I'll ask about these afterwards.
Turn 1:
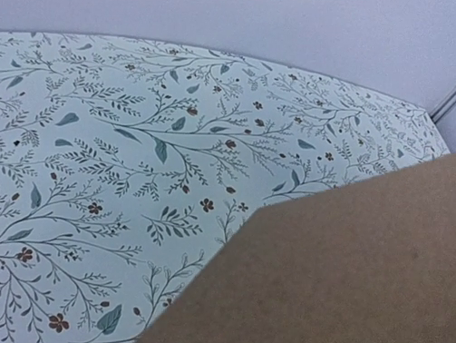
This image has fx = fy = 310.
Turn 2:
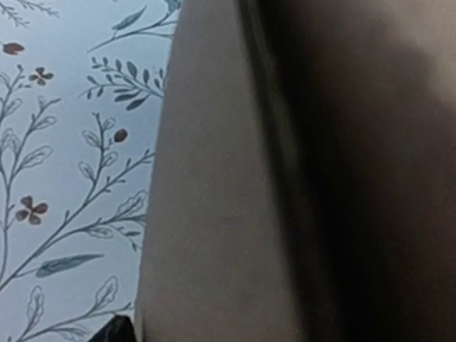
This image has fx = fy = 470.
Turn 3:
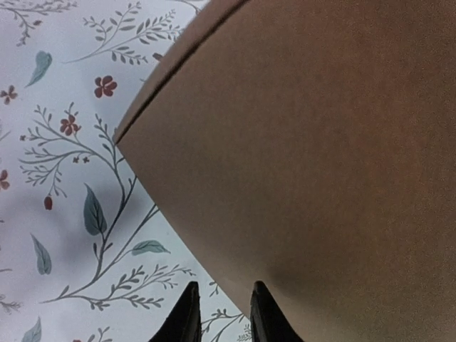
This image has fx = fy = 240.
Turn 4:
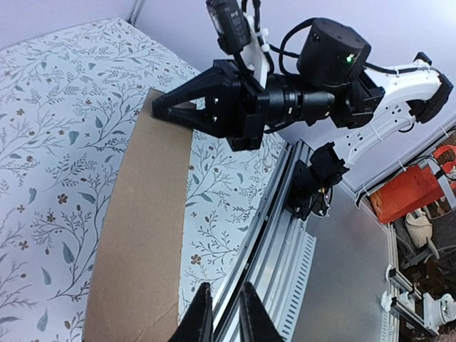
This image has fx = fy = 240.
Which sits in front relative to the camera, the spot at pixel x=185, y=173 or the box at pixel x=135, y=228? The box at pixel x=135, y=228
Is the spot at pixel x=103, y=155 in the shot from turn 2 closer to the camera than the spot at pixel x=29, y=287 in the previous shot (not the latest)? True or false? False
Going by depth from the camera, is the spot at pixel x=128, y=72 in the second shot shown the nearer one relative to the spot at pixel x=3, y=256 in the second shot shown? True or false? False
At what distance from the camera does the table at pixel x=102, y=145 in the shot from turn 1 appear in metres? 0.354 meters
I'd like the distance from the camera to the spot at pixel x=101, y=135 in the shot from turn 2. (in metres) 0.226 meters
